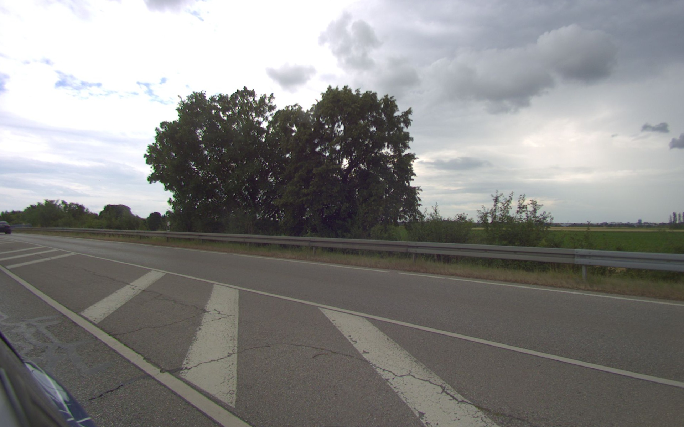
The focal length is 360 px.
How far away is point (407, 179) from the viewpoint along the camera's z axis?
17958 millimetres

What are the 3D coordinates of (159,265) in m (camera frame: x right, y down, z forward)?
(-5.56, 1.63, 11.17)

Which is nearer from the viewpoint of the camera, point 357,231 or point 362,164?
point 357,231

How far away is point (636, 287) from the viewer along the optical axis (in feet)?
21.7

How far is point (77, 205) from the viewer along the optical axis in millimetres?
59535

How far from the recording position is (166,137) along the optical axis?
67.3 feet

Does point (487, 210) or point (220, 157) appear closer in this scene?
point (487, 210)

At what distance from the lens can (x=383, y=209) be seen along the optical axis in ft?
53.4

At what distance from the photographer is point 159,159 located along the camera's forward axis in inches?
894

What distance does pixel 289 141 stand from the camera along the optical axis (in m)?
19.7

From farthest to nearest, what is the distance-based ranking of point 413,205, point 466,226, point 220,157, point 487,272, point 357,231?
point 220,157 > point 413,205 > point 357,231 > point 466,226 > point 487,272

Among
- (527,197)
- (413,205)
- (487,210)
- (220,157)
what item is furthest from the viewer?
(220,157)

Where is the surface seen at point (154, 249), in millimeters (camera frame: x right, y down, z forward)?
(-9000, 1783, 17566)

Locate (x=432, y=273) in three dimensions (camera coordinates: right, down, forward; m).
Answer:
(2.42, 1.50, 8.98)

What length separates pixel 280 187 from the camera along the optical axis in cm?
2195

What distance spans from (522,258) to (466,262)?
2.83m

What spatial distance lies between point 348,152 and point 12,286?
14.0 meters

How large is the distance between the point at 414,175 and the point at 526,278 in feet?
35.6

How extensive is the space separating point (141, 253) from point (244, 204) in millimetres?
8546

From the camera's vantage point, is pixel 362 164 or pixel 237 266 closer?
pixel 237 266

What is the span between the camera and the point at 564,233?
31.2 ft

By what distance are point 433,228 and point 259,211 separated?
10418 millimetres

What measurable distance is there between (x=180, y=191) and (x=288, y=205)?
39.8 feet
